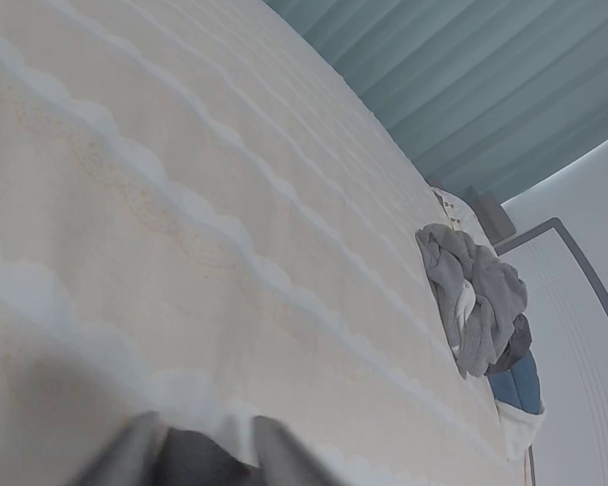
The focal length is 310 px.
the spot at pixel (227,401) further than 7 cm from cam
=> Yes
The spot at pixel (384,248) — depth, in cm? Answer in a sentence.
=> It's 32.7 cm away.
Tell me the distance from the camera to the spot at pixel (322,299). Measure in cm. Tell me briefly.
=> Somewhere near 18.0 cm.
